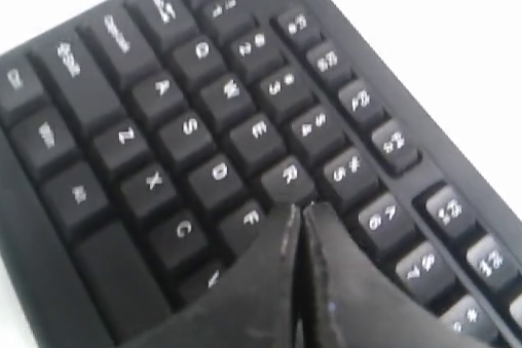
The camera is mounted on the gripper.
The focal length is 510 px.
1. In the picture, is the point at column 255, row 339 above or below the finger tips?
below
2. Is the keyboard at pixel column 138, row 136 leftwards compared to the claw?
yes
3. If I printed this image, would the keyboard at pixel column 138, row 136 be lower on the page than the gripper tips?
no
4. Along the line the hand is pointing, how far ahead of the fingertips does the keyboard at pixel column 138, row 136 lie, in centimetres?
6.0 cm
